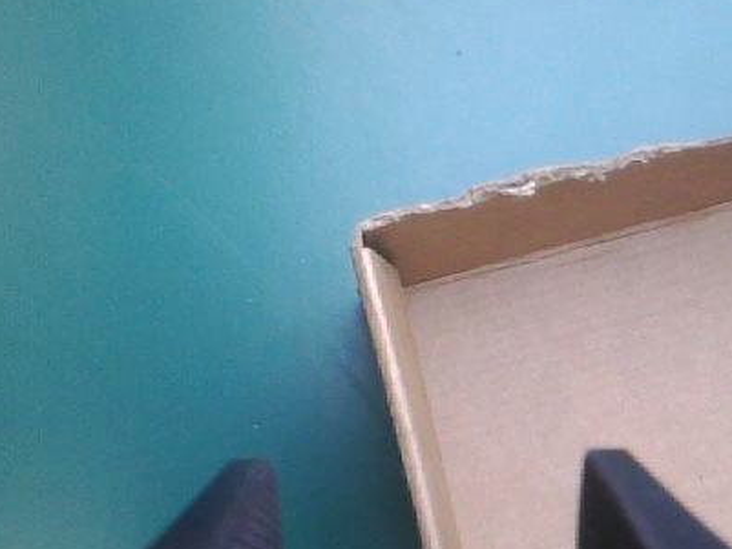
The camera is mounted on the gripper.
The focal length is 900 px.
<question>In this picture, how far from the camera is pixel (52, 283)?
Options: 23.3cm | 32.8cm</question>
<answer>32.8cm</answer>
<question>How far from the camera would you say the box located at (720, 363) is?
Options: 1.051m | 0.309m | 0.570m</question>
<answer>0.309m</answer>
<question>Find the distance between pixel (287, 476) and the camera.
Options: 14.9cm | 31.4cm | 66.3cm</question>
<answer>31.4cm</answer>
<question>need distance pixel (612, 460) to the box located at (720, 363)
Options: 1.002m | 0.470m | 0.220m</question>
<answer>0.220m</answer>
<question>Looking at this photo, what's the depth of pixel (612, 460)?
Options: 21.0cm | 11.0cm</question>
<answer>11.0cm</answer>
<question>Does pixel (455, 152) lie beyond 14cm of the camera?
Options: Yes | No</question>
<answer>Yes</answer>
